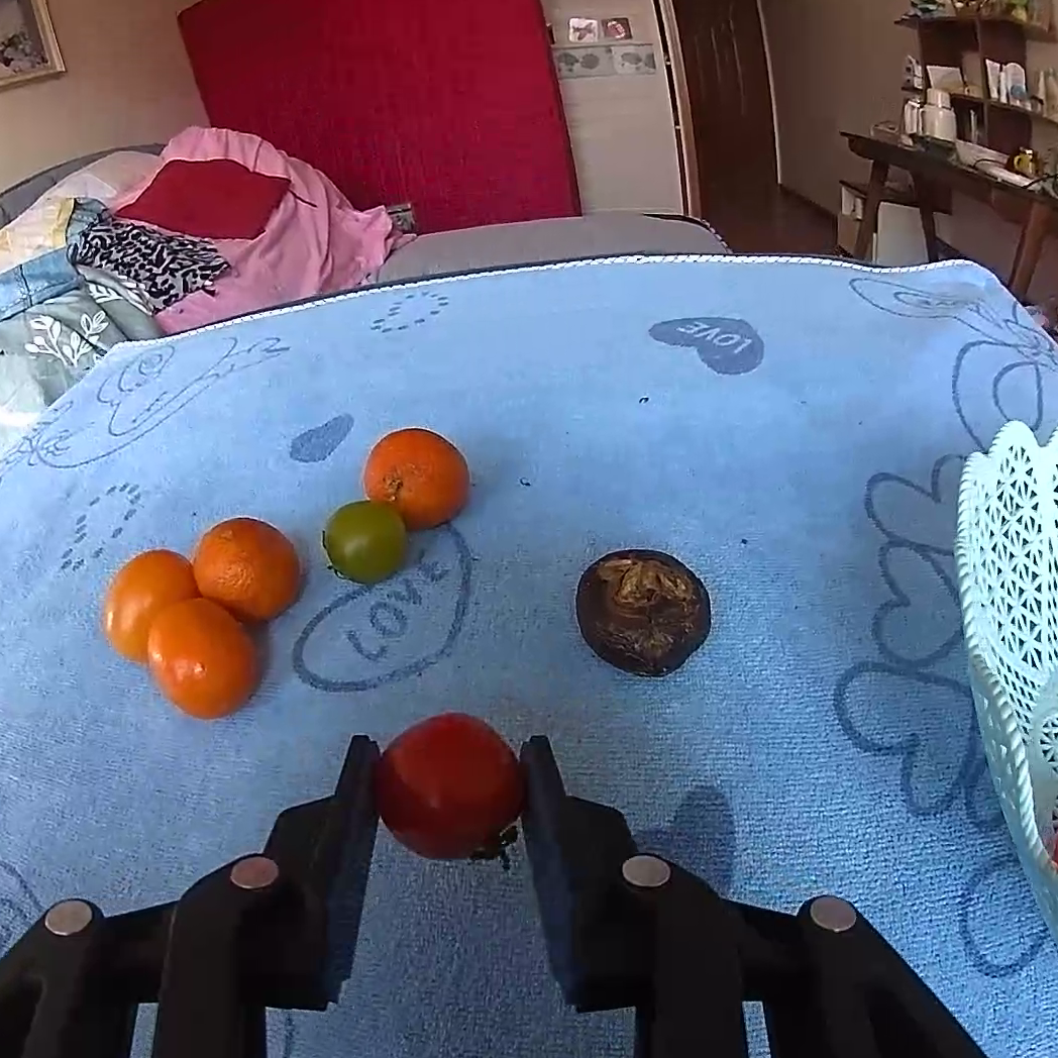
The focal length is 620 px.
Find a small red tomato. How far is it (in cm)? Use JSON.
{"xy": [448, 788], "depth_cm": 11.0}
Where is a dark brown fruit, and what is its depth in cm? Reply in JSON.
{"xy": [639, 602], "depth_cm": 17.0}
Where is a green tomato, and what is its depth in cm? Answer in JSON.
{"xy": [363, 538], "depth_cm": 21.3}
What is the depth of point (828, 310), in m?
0.300
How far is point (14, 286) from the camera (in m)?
0.860
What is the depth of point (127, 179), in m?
1.503
